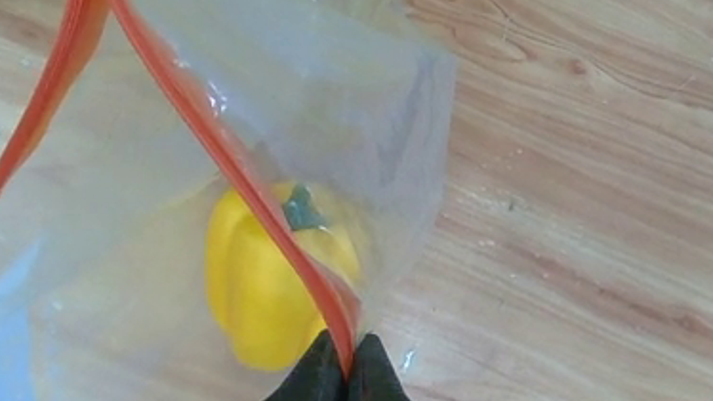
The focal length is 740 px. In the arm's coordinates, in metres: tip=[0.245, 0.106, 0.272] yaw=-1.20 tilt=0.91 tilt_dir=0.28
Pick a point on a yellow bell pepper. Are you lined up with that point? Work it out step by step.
Yellow bell pepper: at (262, 306)
Spot straight below the gripper: (314, 310)
Offset right in the image: about -0.025 m
Offset up in the image: about 0.003 m
Image right, in the arm's axes = (cos(yaw), sin(yaw)) = (cos(-1.20), sin(-1.20)) = (0.362, -0.932)
Image up, in the arm's axes = (-sin(yaw), cos(yaw)) = (0.932, 0.362)
Move = offset right * image right + offset up * image up = -0.025 * (0.362, -0.932) + 0.003 * (0.932, 0.362) = (-0.006, 0.024) m
Goal = tip + move = (0.245, 0.106) + (-0.006, 0.024) = (0.239, 0.130) m
Length of the move = sqrt((-0.006)^2 + 0.024^2) = 0.025 m
Lined up (within 0.02 m)? 0.025 >= 0.02, so no
